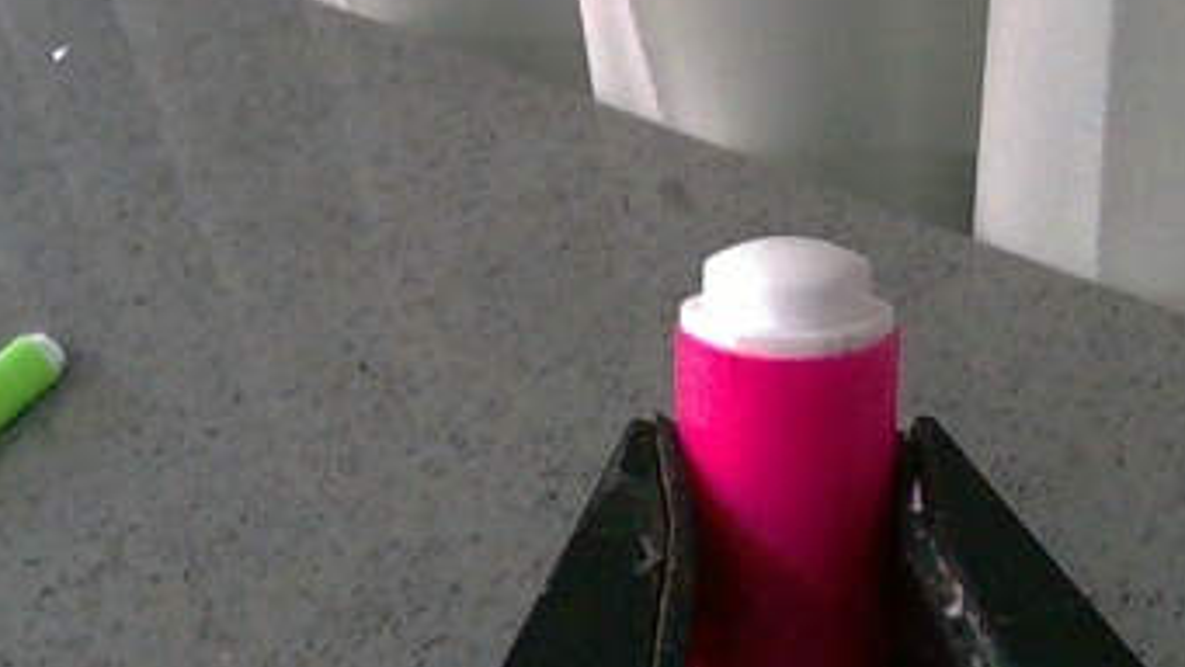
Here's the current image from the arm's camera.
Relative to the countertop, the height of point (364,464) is 0 inches.
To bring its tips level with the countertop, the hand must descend 7 inches.
